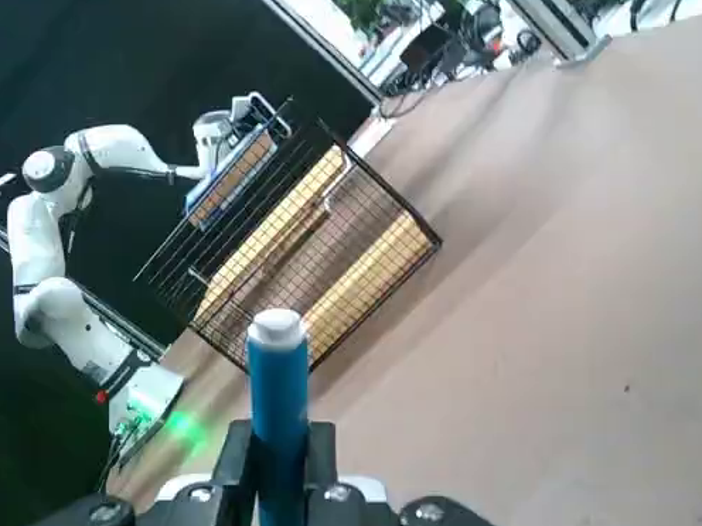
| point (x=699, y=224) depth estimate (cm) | 37.1 |
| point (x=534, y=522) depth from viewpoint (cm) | 31.3 |
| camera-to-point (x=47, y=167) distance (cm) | 111.2 |
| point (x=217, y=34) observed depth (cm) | 163.4 |
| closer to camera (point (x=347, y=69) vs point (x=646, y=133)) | point (x=646, y=133) |
